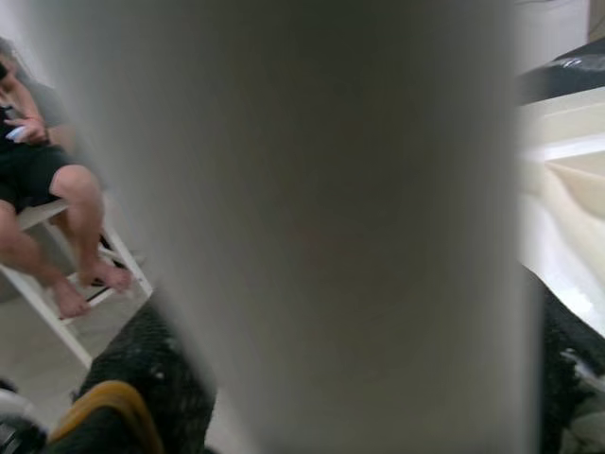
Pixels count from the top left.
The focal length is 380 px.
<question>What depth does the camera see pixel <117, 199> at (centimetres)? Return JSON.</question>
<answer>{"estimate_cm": 5.0}</answer>
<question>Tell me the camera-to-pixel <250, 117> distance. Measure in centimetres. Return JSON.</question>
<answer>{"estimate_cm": 4.0}</answer>
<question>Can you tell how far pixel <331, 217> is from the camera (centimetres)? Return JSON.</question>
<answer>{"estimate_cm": 4.4}</answer>
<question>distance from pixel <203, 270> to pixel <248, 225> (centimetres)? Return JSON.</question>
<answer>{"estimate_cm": 1.0}</answer>
